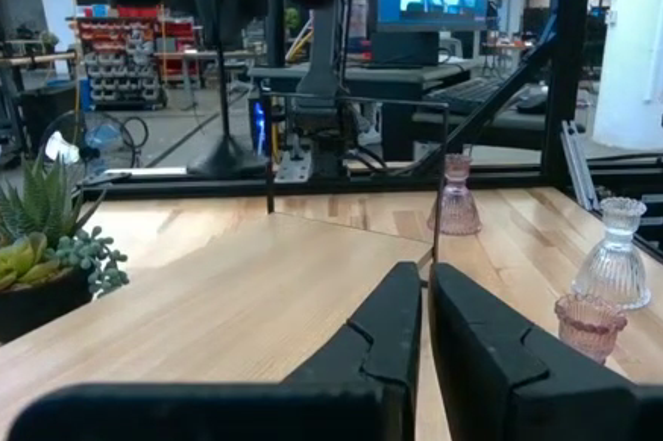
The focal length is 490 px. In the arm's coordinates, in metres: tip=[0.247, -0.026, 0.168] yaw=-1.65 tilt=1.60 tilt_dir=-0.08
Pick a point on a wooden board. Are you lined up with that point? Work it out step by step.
Wooden board: at (225, 315)
Going straight down, the gripper lands: below the image
Gap right in the image ≈ -0.126 m
Gap up in the image ≈ 0.225 m
Image right, in the arm's axes = (cos(yaw), sin(yaw)) = (cos(-1.65), sin(-1.65)) = (-0.079, -0.997)
Image up, in the arm's axes = (-sin(yaw), cos(yaw)) = (0.997, -0.079)
Move = gap right × image right + gap up × image up = -0.126 × (-0.079, -0.997) + 0.225 × (0.997, -0.079) = (0.234, 0.108) m
Goal = tip + move = (0.247, -0.026) + (0.234, 0.108) = (0.481, 0.082) m
Distance to move = √(0.234² + 0.108²) = 0.258 m
Lined up (within 0.02 m)? 0.258 ≥ 0.02, so no
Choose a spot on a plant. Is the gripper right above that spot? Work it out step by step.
Plant: at (12, 268)
Going straight down, the gripper lands: below the image
Gap right in the image ≈ -0.304 m
Gap up in the image ≈ 0.254 m
Image right, in the arm's axes = (cos(yaw), sin(yaw)) = (cos(-1.65), sin(-1.65)) = (-0.079, -0.997)
Image up, in the arm's axes = (-sin(yaw), cos(yaw)) = (0.997, -0.079)
Move = gap right × image right + gap up × image up = -0.304 × (-0.079, -0.997) + 0.254 × (0.997, -0.079) = (0.277, 0.283) m
Goal = tip + move = (0.247, -0.026) + (0.277, 0.283) = (0.524, 0.257) m
Distance to move = √(0.277² + 0.283²) = 0.396 m
Lined up (within 0.02 m)? 0.396 ≥ 0.02, so no
